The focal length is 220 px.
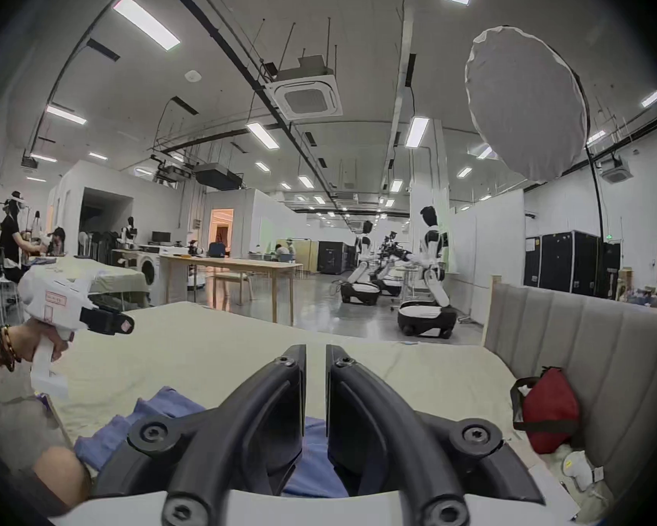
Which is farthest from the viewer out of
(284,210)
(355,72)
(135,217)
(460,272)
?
(284,210)

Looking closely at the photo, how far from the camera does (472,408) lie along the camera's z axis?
0.457 meters

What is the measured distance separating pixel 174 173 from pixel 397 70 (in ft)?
24.696

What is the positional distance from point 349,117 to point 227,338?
6.778 m

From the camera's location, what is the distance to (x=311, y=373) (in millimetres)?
710

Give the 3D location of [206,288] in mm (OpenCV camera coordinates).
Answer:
(-2555, 558, 4111)

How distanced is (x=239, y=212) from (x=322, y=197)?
3.375 metres

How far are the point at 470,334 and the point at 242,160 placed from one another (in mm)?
9707

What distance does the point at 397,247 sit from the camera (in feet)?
7.651

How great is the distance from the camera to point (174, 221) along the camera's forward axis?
6586 mm

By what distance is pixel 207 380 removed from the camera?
55.0 cm

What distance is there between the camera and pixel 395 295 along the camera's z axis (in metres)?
4.824

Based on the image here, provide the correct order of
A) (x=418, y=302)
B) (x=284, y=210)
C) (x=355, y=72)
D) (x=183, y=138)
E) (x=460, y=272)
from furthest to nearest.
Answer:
(x=284, y=210), (x=183, y=138), (x=355, y=72), (x=460, y=272), (x=418, y=302)

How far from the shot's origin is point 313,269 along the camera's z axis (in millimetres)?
8381

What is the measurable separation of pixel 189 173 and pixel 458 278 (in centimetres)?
854.4

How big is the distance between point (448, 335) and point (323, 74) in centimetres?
365.8

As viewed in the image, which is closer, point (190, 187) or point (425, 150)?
point (425, 150)

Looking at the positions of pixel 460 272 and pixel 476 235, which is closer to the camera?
pixel 476 235

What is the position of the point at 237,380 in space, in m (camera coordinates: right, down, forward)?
(-0.286, 0.378, 0.592)

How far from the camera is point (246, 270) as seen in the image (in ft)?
6.630

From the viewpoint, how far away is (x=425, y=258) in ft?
7.461

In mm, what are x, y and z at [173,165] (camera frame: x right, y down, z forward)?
(-5253, -3273, 5652)

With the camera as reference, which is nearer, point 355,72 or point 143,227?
point 355,72
